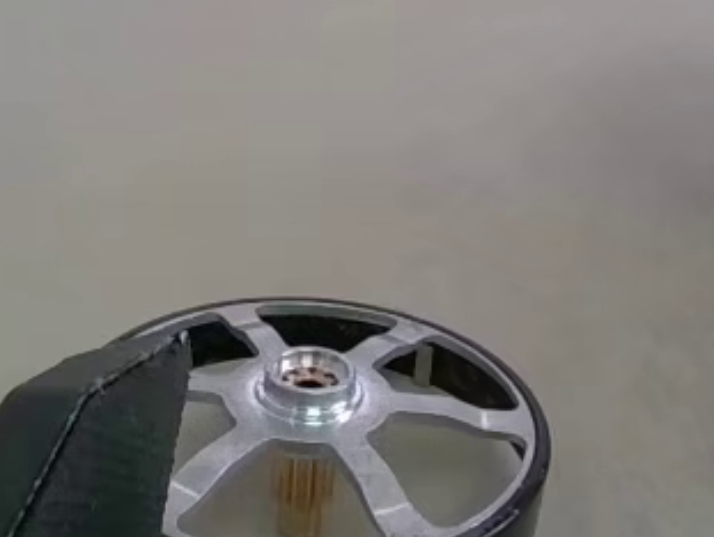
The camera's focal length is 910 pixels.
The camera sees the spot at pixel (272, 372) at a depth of 0.154 metres.
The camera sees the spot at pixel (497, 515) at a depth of 0.132 metres.
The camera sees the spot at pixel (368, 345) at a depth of 0.169 metres.
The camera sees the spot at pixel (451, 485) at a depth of 0.168 metres.
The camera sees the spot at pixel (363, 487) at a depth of 0.135 metres.
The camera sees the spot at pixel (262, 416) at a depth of 0.150 metres.
